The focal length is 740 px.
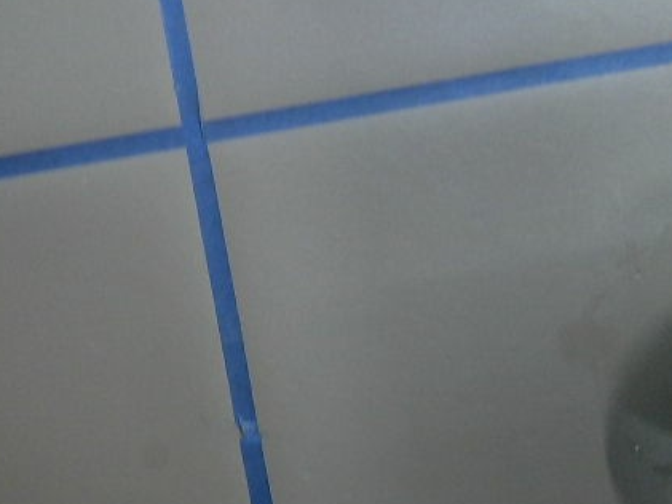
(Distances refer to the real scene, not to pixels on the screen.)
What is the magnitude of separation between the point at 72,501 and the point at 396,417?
0.151m

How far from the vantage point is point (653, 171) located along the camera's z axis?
1.152 feet

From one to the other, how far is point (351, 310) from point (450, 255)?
5.1 cm

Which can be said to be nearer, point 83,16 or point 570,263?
point 83,16

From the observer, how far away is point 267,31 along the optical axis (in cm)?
33.2

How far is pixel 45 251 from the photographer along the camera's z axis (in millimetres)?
320

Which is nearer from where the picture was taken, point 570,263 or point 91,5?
point 91,5

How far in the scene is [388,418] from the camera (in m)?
0.336

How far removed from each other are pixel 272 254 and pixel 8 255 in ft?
0.379

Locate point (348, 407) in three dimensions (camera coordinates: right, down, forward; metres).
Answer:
(0.006, 0.071, 0.334)

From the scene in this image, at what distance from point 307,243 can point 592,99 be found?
0.144m

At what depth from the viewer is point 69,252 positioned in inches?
12.63

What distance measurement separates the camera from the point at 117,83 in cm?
32.4

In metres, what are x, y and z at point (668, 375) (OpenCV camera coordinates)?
(0.153, 0.058, 0.351)

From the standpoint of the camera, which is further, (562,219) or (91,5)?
(562,219)

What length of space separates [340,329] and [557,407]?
0.107 m

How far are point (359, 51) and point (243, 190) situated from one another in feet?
0.262

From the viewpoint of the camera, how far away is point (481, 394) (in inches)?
13.43

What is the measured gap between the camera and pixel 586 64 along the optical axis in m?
0.348

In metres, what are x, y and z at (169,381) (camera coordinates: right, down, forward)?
(-0.074, 0.058, 0.325)

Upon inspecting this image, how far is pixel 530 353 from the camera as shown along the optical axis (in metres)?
0.344
